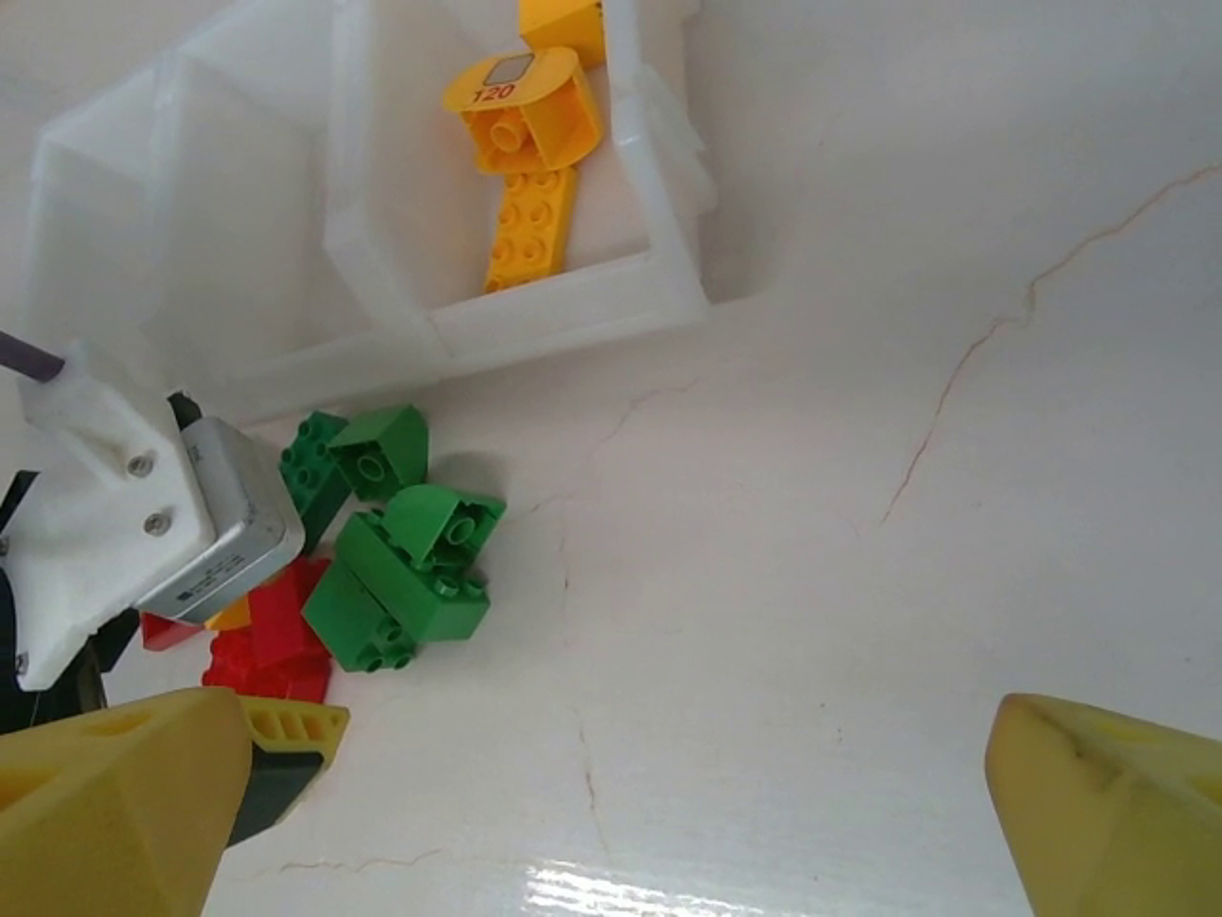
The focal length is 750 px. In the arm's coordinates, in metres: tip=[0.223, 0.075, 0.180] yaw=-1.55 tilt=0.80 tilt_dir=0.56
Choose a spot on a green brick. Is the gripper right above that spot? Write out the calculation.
Green brick: pixel (379, 453)
Going straight down, the gripper lands at: (858, 654)
Error right in the image: about -0.194 m
Error up in the image: about 0.079 m
Image right, in the arm's axes = (cos(yaw), sin(yaw)) = (cos(-1.55), sin(-1.55)) = (0.021, -1.000)
Image up, in the arm's axes = (-sin(yaw), cos(yaw)) = (1.000, 0.021)
Move = error right * image right + error up * image up = -0.194 * (0.021, -1.000) + 0.079 * (1.000, 0.021) = (0.075, 0.196) m
Target = tip + move = (0.223, 0.075) + (0.075, 0.196) = (0.298, 0.271) m
Distance to move = sqrt(0.075^2 + 0.196^2) = 0.210 m
Lined up (within 0.02 m)? 0.210 >= 0.02, so no
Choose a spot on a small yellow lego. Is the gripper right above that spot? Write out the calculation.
Small yellow lego: pixel (527, 106)
Going straight down, the gripper lands at: (858, 654)
Error right in the image: about -0.103 m
Error up in the image: about 0.202 m
Image right, in the arm's axes = (cos(yaw), sin(yaw)) = (cos(-1.55), sin(-1.55)) = (0.021, -1.000)
Image up, in the arm's axes = (-sin(yaw), cos(yaw)) = (1.000, 0.021)
Move = error right * image right + error up * image up = -0.103 * (0.021, -1.000) + 0.202 * (1.000, 0.021) = (0.200, 0.107) m
Target = tip + move = (0.223, 0.075) + (0.200, 0.107) = (0.423, 0.182) m
Distance to move = sqrt(0.200^2 + 0.107^2) = 0.227 m
Lined up (within 0.02 m)? 0.227 >= 0.02, so no
